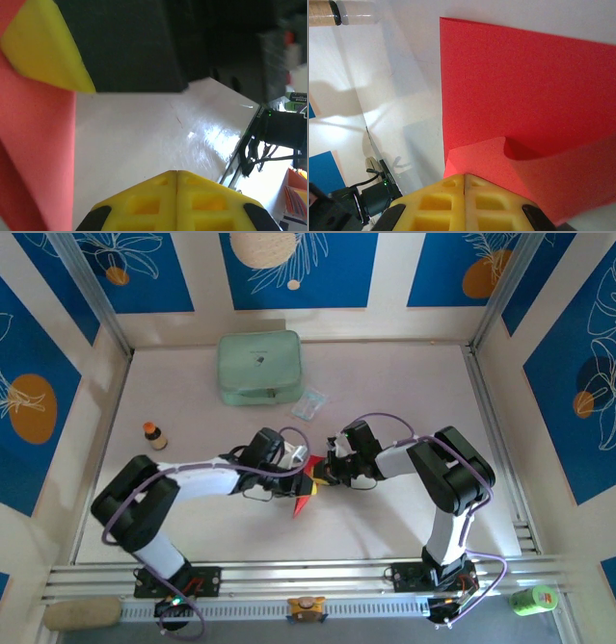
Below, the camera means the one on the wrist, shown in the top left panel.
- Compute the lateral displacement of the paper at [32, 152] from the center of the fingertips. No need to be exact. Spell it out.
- Left: seven centimetres
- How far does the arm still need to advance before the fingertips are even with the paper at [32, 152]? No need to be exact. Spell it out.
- One centimetre
